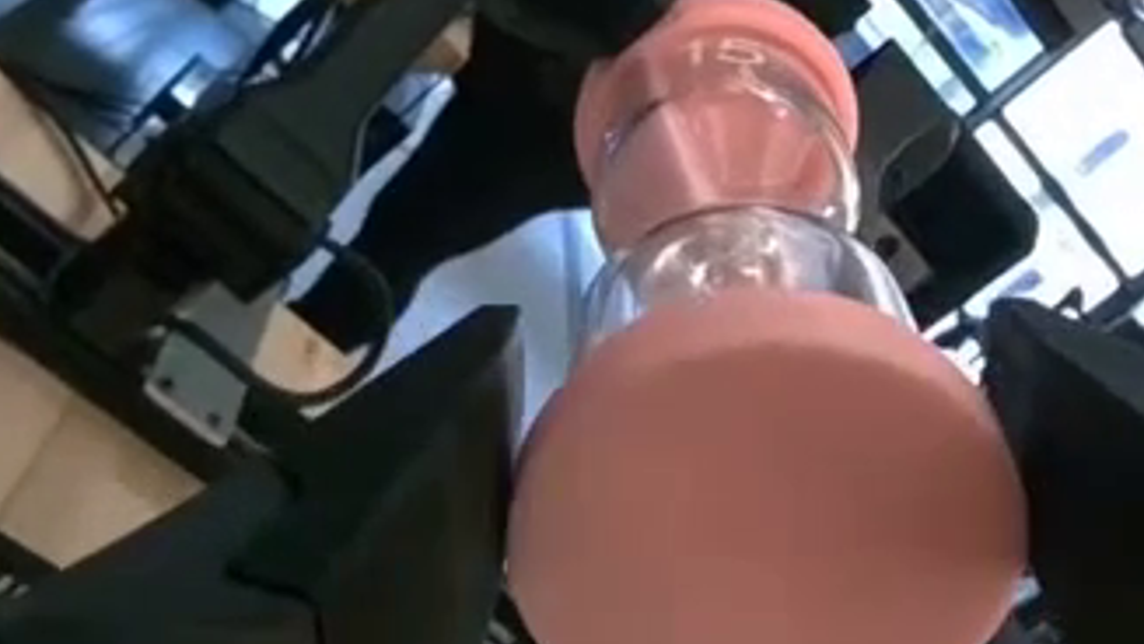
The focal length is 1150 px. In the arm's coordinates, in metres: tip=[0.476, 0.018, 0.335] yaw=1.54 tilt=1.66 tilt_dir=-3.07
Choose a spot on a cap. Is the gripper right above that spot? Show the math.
Cap: pixel (746, 463)
Going straight down, the gripper lands at: (779, 363)
Offset right in the picture ≈ -0.002 m
Offset up in the picture ≈ -0.019 m
Picture right, in the arm's axes = (cos(yaw), sin(yaw)) = (cos(1.54), sin(1.54)) = (0.031, 1.000)
Picture up, in the arm's axes = (-sin(yaw), cos(yaw)) = (-1.000, 0.031)
Move = offset right × picture right + offset up × picture up = -0.002 × (0.031, 1.000) + (-0.019) × (-1.000, 0.031) = (0.019, -0.003) m
New position = tip + move = (0.476, 0.018) + (0.019, -0.003) = (0.495, 0.015) m
Length of the move = √(0.019² + (-0.003)²) = 0.019 m
Lined up (within 0.02 m)? 0.019 < 0.02, so yes
